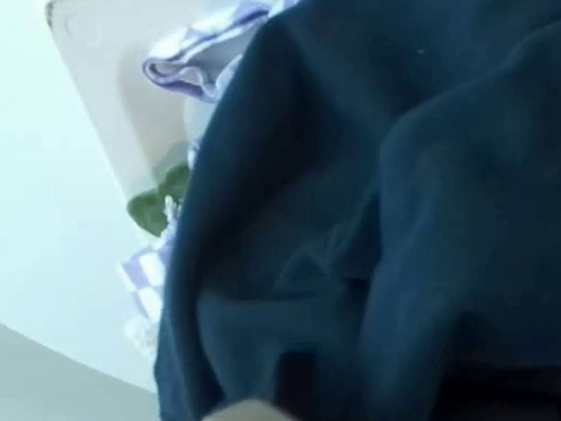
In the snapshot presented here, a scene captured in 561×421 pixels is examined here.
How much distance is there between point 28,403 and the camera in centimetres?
113.6

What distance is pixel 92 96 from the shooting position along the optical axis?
32.7cm

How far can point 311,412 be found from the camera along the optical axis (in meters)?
0.139

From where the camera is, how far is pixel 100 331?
0.738 meters

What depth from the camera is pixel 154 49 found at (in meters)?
0.305

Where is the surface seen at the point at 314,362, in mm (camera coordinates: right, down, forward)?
(6, 28, 147)

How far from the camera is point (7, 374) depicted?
116.8cm

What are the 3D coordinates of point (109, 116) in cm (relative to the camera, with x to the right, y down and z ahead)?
(-6.5, -3.6, 33.2)

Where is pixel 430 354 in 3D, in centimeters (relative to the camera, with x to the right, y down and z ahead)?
(2.5, 2.4, 13.1)

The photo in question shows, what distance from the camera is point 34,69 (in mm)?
536

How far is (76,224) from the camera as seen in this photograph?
2.101 feet

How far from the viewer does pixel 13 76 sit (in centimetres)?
54.3
